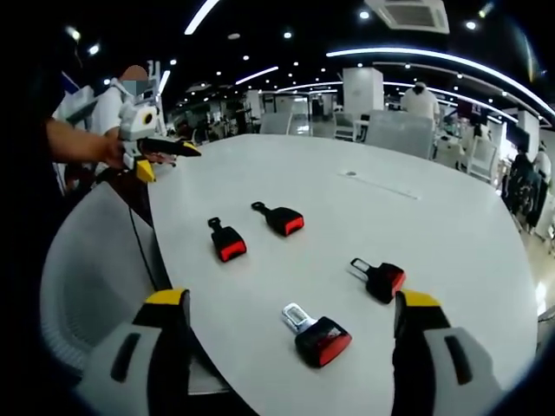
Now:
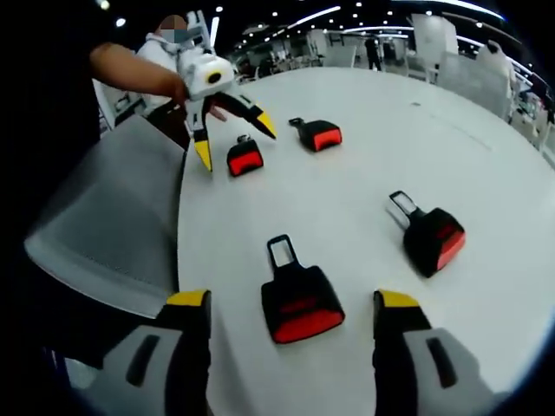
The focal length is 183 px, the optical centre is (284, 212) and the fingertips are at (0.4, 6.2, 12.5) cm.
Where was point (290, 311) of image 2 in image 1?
[323, 343]
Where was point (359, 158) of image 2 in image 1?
[319, 236]
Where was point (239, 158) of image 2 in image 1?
[228, 247]
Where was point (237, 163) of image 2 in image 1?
[226, 251]
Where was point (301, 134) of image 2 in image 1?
[269, 220]
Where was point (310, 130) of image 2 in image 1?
[279, 219]
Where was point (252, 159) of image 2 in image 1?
[237, 246]
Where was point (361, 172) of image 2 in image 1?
[323, 248]
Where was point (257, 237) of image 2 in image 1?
[266, 308]
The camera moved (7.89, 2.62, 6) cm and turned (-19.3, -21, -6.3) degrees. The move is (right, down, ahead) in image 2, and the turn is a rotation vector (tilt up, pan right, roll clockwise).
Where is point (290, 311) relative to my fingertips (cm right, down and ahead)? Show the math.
In image 1: (323, 343)
Lens distortion: noticeable, but triangulation still works here
Without the rotation = (323, 343) rotated by (19.3, 21, 6.3) degrees = (377, 282)
Disparity in x = 377 - 290 = 87 px
Pixels from centre = 377 - 284 = 93 px
Depth = (focal length * move right - pixels from centre * move ahead) / disparity = (183 * 7.89 - 93 * 6) / 87 = (1443.87 - 558) / 87 = 885.87 / 87 = 10.2 cm
Right of the camera ~ 0.4 cm
Down from the camera ~ 6.2 cm
From the fingertips = (right, down, depth) - fingertips = (0.4, 6.2, 10.2) - (0.4, 6.2, 12.5) = (0.0, 0.0, -2.3) cm
Between the fingers? yes
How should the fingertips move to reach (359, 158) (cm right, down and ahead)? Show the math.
In image 1: (319, 236)
Lens distortion: too large to triangulate
Estimated depth ~ 22.9 cm
Right of the camera ~ 10.3 cm
Down from the camera ~ -7.4 cm
From the fingertips = (right, down, depth) - fingertips = (10.3, -7.4, 22.9) - (0.4, 6.2, 12.5) = (9.9, -13.6, 10.4) cm
Between the fingers? no
